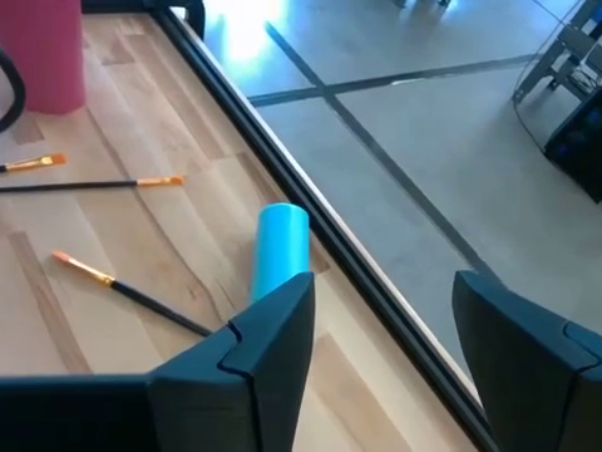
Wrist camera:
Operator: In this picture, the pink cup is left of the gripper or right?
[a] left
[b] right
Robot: a
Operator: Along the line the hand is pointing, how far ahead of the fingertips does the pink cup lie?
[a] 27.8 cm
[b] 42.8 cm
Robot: a
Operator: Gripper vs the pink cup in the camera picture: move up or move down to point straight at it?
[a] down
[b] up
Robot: b
